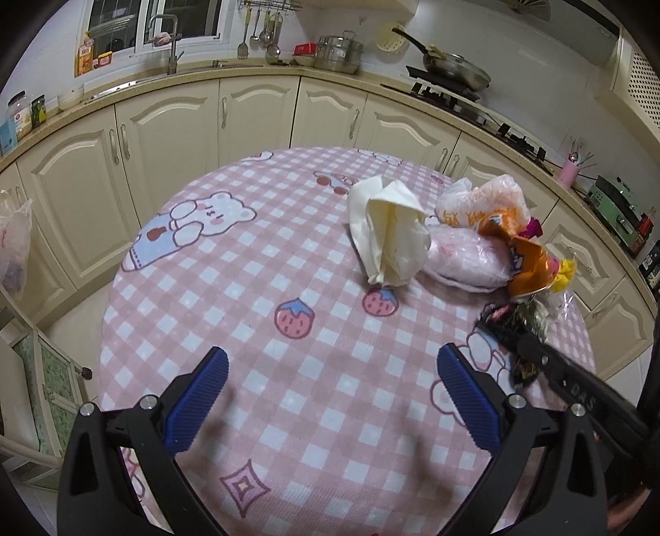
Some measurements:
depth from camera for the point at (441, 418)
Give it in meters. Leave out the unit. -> 0.134
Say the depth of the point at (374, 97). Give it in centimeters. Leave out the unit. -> 80.7
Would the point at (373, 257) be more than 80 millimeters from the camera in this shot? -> yes
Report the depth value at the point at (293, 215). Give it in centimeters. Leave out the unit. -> 23.7
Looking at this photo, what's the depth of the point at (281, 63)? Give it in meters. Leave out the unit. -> 1.052
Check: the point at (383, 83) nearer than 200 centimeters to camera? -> yes
